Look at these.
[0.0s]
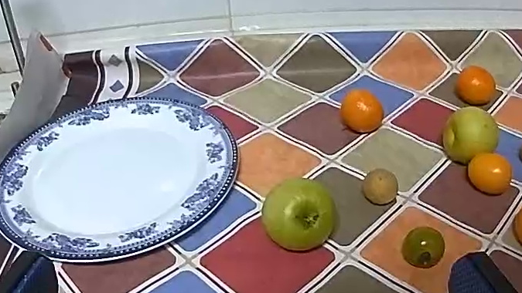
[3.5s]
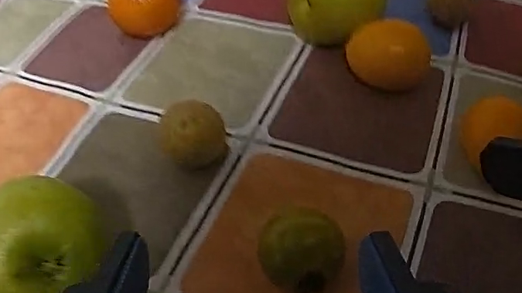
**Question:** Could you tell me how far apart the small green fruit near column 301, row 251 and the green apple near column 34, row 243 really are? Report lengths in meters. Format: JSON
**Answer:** {"result_m": 0.082}

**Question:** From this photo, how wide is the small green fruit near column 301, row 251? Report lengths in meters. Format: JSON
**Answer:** {"result_m": 0.028}

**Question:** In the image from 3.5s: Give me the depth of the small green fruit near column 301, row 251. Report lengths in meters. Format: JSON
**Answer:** {"result_m": 0.141}

